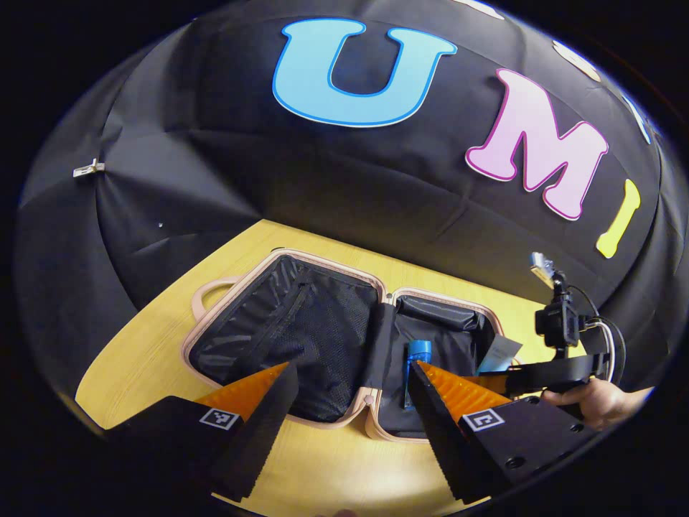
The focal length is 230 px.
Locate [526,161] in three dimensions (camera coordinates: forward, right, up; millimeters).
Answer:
(313, 361, 225)

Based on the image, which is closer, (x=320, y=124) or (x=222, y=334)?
(x=222, y=334)

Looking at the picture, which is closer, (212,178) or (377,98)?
(377,98)

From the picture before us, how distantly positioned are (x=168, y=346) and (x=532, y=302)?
3.172ft

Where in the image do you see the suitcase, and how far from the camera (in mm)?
(298, 337), 303 mm

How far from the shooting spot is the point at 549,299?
0.545m

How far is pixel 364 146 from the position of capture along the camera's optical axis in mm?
394

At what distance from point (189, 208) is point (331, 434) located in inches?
27.22

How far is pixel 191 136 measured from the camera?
42.1 cm

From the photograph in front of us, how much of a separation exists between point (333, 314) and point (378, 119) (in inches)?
15.55

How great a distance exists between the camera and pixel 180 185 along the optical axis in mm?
494

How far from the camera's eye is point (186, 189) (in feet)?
1.676

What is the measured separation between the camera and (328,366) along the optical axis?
0.268 m

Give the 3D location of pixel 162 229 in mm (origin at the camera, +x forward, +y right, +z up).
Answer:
(528, -549, 102)

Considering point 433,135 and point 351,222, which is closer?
point 433,135

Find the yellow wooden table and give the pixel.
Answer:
[140, 359]

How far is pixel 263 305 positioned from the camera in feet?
1.131

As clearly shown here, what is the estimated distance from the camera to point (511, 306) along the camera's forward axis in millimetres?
543

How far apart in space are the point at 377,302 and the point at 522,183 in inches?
16.32
